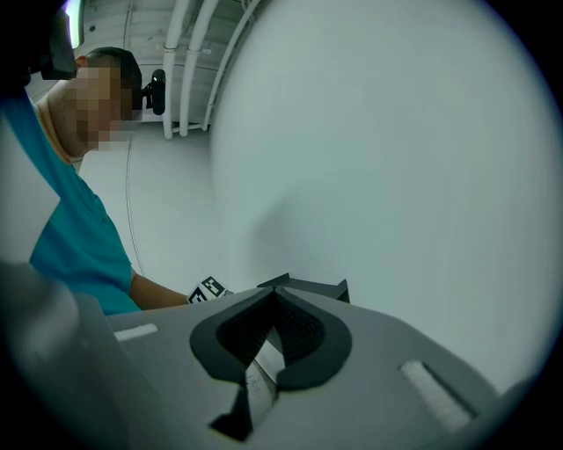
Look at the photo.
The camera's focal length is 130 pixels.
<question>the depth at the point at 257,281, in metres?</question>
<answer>Roughly 0.565 m</answer>
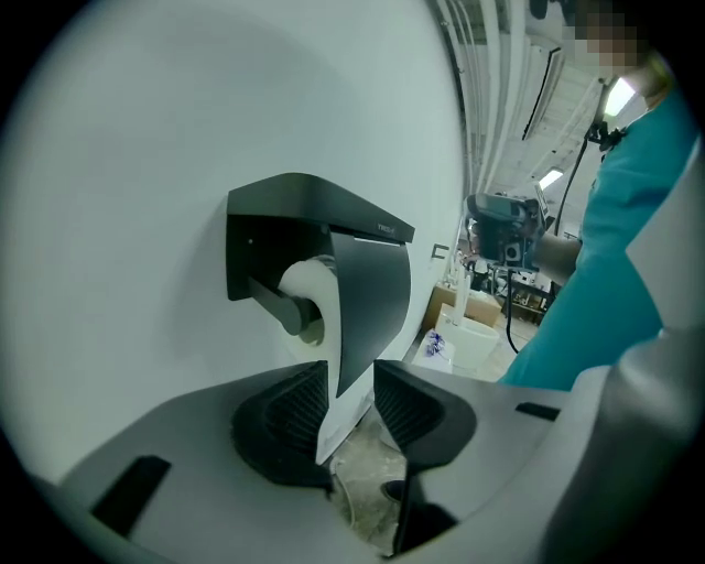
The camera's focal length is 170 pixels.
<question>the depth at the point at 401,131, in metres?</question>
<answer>Roughly 0.306 m</answer>
